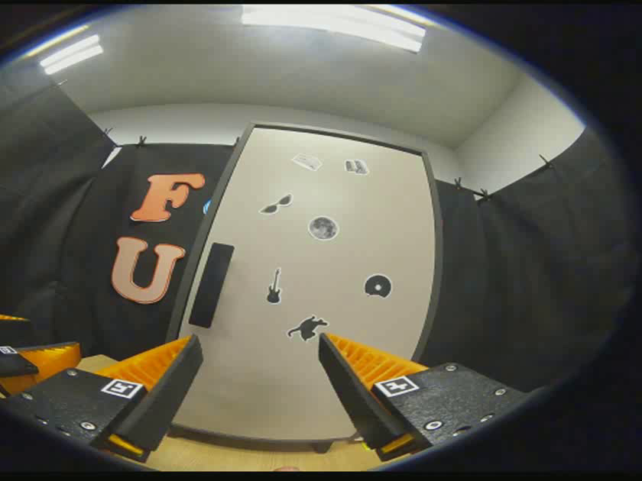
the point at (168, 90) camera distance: 59.8 inches.
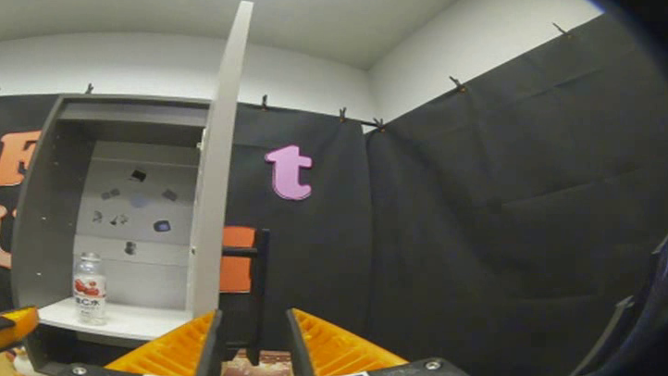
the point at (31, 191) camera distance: 14.0 inches.
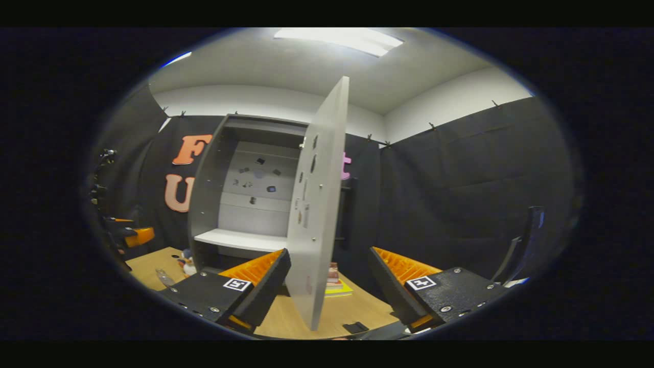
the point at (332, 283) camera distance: 27.9 inches.
